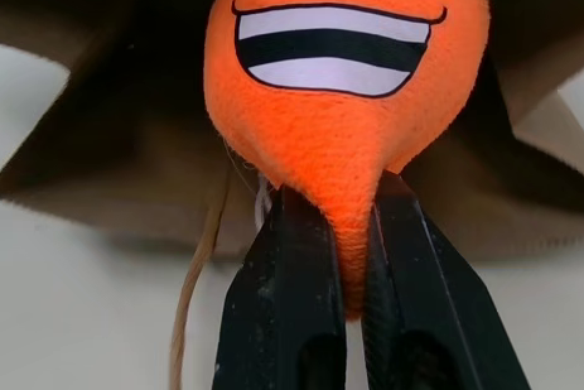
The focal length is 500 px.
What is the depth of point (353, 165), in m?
0.08
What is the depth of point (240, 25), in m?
0.10
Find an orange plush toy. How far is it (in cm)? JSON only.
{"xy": [350, 29], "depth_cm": 9.5}
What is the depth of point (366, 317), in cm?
7.3
